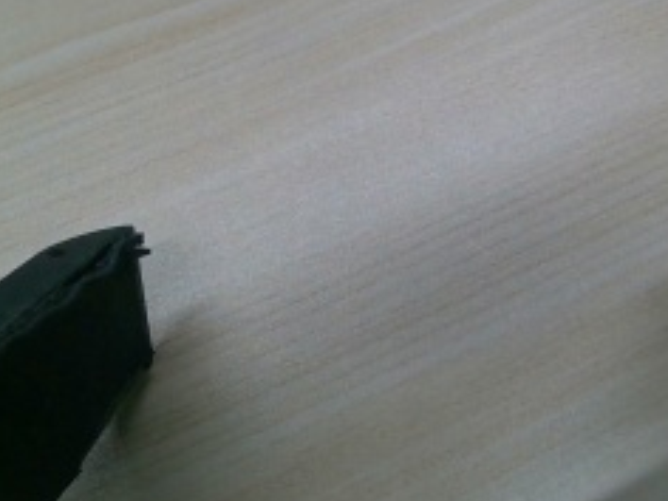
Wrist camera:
[request] How far away does point (x=578, y=123) sit from the point where this was shot?
[reply] around 4.5 inches
[request] Does point (x=352, y=151) appear closer to the camera than point (x=553, y=445) in this picture? (Y/N)
[reply] N
[request] what is distance of point (x=366, y=179) to the camera
[reply] around 4.4 inches
